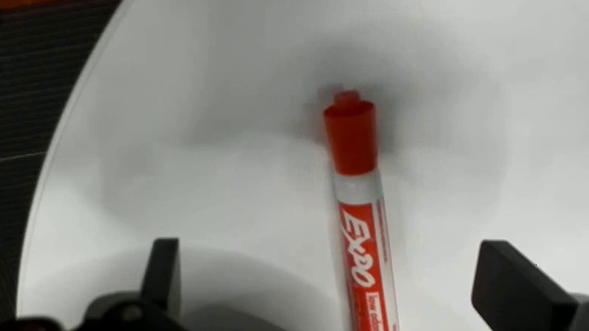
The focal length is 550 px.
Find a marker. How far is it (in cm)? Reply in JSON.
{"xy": [365, 230], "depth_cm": 20.7}
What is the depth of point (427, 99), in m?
0.198
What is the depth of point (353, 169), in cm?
19.6
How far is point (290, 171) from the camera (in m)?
0.208
